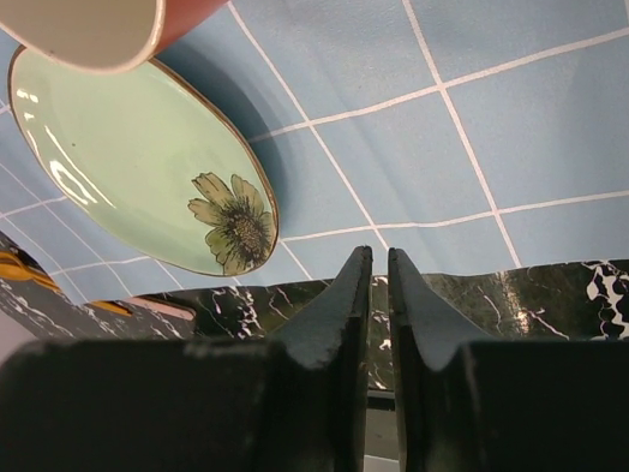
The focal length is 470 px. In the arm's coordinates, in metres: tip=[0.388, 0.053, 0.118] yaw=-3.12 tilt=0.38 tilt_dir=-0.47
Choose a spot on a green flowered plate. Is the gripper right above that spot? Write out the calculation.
Green flowered plate: at (143, 153)
Going straight down, the gripper lands at: (453, 99)
Gap right in the picture: about -0.209 m
Gap up in the picture: about -0.073 m
Picture right, in the arm's axes = (cos(yaw), sin(yaw)) = (cos(-3.12), sin(-3.12)) = (-1.000, -0.022)
Picture up, in the arm's axes = (-sin(yaw), cos(yaw)) = (0.022, -1.000)
Move = gap right * picture right + gap up * picture up = -0.209 * (-1.000, -0.022) + (-0.073) * (0.022, -1.000) = (0.207, 0.078) m
New position = tip + move = (0.388, 0.053) + (0.207, 0.078) = (0.595, 0.131) m
Distance to move = sqrt(0.207^2 + 0.078^2) = 0.221 m
Lined up (within 0.02 m)? 0.221 >= 0.02, so no
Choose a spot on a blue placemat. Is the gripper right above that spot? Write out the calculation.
Blue placemat: at (455, 81)
Going straight down, the gripper lands at: (453, 99)
Gap right in the picture: about 0.000 m
Gap up in the picture: about 0.009 m
Picture right, in the arm's axes = (cos(yaw), sin(yaw)) = (cos(-3.12), sin(-3.12)) = (-1.000, -0.022)
Picture up, in the arm's axes = (-sin(yaw), cos(yaw)) = (0.022, -1.000)
Move = gap right * picture right + gap up * picture up = 0.000 * (-1.000, -0.022) + 0.009 * (0.022, -1.000) = (0.000, -0.009) m
New position = tip + move = (0.388, 0.053) + (0.000, -0.009) = (0.388, 0.044) m
Distance to move = sqrt(0.000^2 + (-0.009)^2) = 0.009 m
Lined up (within 0.02 m)? 0.009 < 0.02, so yes
